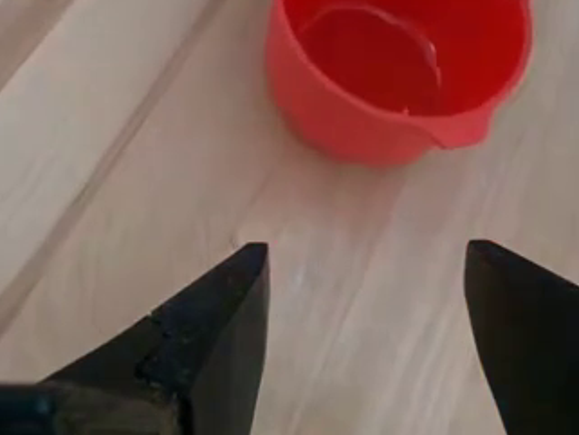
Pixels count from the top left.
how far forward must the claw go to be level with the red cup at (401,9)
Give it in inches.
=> ~5.7 inches.
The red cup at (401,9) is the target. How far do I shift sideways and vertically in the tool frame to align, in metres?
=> Right by 0.026 metres, up by 0.031 metres.
